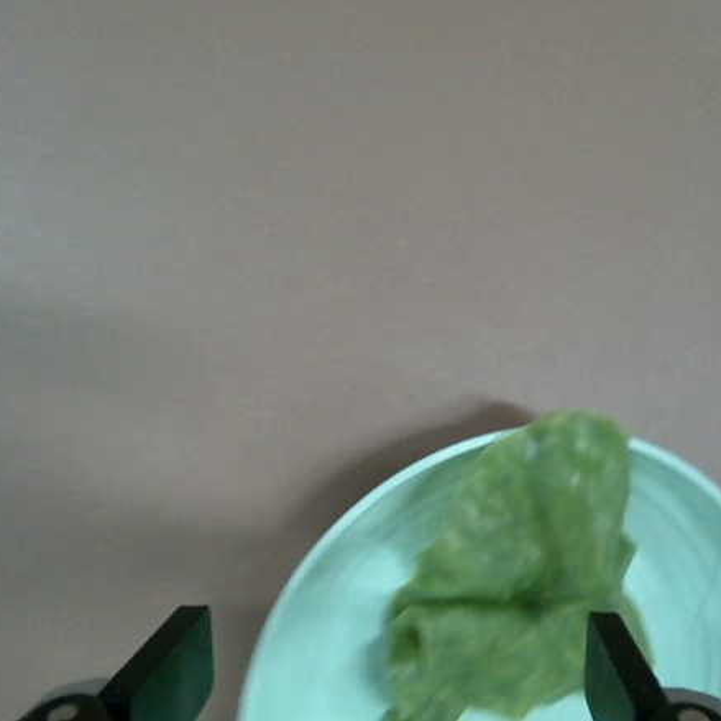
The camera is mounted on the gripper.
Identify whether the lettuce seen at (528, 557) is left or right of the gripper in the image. right
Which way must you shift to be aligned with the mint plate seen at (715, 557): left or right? right
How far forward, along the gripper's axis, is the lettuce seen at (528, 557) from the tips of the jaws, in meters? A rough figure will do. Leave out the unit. 0.03
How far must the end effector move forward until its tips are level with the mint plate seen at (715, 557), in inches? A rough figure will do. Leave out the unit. 2
